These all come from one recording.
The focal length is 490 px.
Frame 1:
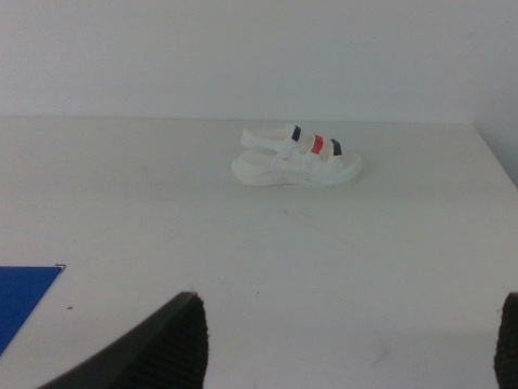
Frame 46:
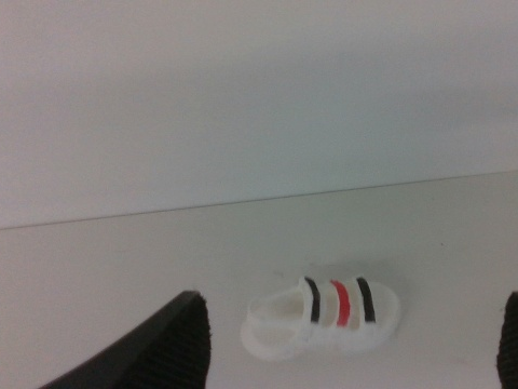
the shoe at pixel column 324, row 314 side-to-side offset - left: 1cm
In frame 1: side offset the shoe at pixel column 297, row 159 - left: 4cm
